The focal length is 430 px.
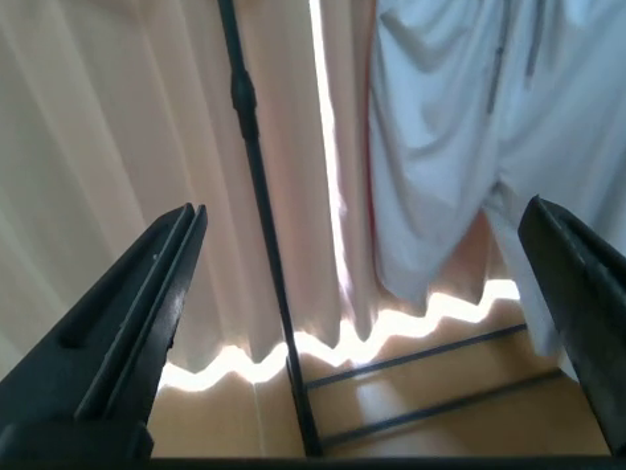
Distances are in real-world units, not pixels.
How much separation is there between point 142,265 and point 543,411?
1.135 metres

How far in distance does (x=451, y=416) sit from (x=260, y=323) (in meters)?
0.516

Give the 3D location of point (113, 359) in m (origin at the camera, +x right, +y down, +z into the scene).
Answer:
(-0.044, 0.027, 0.096)

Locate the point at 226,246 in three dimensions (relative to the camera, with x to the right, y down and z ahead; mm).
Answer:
(-185, 25, 940)

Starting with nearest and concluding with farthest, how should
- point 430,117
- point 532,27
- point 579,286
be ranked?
point 579,286 → point 532,27 → point 430,117

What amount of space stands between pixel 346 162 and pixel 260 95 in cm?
20.9

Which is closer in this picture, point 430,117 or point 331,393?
point 430,117

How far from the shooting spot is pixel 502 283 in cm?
123.3

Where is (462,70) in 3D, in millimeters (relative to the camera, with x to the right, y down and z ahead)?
(238, -261, 674)

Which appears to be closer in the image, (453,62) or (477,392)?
(453,62)

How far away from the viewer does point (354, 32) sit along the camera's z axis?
28.85 inches

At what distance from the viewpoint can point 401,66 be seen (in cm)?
71.9

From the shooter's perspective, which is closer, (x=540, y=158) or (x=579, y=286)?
(x=579, y=286)

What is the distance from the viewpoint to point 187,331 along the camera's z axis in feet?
3.537

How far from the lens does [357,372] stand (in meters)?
1.137

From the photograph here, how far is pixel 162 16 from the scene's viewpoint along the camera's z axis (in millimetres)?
677

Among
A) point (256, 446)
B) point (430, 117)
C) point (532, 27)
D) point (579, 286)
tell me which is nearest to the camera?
point (579, 286)

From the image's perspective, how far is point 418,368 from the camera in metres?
1.125

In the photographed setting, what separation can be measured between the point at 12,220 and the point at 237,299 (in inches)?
18.73

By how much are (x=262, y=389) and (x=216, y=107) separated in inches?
28.81

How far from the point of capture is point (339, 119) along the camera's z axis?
0.815 metres

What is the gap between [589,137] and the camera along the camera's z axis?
2.013 ft

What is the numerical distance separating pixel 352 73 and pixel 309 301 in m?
0.593
